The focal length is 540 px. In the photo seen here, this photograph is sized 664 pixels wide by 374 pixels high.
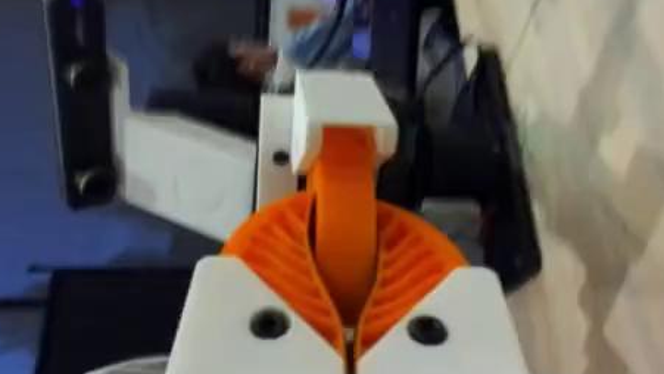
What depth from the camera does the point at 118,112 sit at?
29.8cm

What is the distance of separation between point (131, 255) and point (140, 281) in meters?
0.370

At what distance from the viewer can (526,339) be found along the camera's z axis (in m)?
0.383

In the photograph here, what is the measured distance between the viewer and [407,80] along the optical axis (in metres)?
0.701

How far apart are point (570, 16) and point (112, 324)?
1.230 meters

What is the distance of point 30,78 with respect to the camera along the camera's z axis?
72.21 inches

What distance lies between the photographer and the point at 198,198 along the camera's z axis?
29.3 centimetres

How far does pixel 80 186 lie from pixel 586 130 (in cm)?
29.1

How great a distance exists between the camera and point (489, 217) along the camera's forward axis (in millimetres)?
415

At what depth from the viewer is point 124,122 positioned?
0.300 meters

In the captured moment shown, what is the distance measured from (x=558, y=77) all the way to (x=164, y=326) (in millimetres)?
1151

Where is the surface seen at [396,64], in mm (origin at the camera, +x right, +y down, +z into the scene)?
(87, -166, 723)

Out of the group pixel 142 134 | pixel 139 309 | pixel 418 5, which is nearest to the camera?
pixel 142 134

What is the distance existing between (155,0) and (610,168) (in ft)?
6.398

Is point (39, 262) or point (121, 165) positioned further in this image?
point (39, 262)

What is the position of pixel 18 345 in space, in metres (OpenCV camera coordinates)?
(-0.879, 0.444, 1.526)

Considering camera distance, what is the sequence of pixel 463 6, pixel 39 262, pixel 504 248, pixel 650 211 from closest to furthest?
pixel 650 211 < pixel 504 248 < pixel 463 6 < pixel 39 262

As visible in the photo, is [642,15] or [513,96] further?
[513,96]

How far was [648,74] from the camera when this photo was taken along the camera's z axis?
0.265 m

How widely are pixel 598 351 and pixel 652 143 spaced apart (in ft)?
0.397

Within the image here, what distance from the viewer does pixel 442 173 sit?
37.9cm

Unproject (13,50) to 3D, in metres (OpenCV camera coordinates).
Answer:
(-1.101, -0.473, 1.858)

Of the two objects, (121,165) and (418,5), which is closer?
(121,165)
